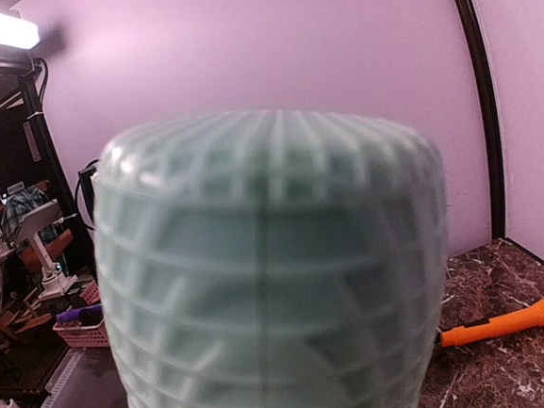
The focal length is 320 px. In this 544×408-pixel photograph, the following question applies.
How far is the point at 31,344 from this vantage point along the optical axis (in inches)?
81.34

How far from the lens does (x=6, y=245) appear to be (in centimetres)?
253.5

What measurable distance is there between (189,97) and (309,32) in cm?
27.8

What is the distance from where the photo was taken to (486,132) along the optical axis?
2.133ft

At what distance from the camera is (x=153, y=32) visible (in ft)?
1.881

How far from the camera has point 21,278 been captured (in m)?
2.762

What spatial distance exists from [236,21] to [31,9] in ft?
1.671

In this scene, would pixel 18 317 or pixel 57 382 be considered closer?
pixel 57 382

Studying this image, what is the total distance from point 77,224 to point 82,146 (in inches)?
7.17

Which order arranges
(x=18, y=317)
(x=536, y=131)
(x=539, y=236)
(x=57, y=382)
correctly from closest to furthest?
1. (x=536, y=131)
2. (x=539, y=236)
3. (x=57, y=382)
4. (x=18, y=317)

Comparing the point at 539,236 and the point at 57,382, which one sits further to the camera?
the point at 57,382

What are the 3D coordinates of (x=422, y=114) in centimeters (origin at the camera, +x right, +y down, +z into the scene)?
(33.3, -19.9, 64.5)

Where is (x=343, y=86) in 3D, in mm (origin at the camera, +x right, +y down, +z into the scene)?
(147, -242, 624)

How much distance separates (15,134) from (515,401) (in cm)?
117.7

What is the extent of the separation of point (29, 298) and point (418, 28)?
11.499 ft

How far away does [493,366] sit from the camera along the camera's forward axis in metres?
0.380

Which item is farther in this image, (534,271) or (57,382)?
(57,382)

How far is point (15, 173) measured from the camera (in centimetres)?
66.9

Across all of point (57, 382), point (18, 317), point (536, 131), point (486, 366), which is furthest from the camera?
point (18, 317)

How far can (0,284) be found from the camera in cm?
254.6

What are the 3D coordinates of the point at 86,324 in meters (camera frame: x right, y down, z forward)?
(-0.502, 0.323, 0.733)

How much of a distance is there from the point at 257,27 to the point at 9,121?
2.218ft

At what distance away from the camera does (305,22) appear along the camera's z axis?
0.583 metres
